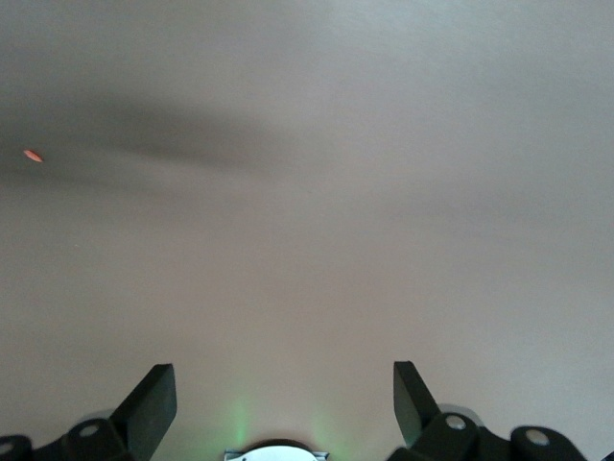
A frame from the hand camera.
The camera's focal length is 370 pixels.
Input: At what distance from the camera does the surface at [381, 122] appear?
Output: Looks like 32.9 centimeters.
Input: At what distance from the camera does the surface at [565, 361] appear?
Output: Looks like 54.1 centimeters.
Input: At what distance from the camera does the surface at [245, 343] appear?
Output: Looks like 47.5 centimeters.
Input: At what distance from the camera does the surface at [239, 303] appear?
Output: Looks like 43.7 centimeters.
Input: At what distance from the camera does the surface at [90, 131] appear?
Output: Looks like 31.7 centimeters.
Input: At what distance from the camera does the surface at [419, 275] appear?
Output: Looks like 43.1 centimeters.
